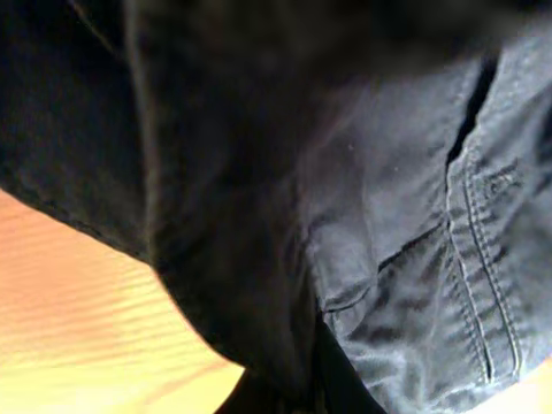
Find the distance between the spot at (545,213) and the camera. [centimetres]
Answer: 19.1 centimetres
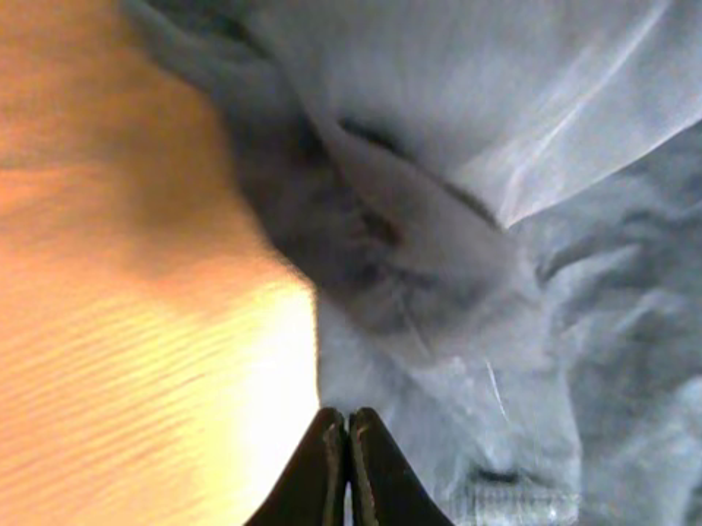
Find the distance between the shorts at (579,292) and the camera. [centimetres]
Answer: 18.2 centimetres
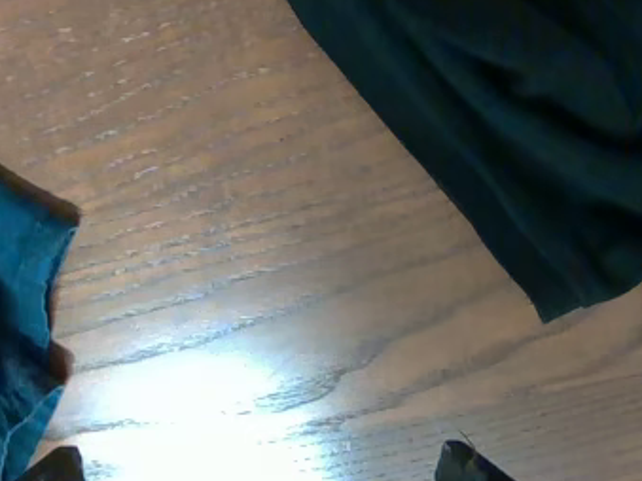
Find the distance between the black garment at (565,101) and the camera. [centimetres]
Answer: 20.8 centimetres
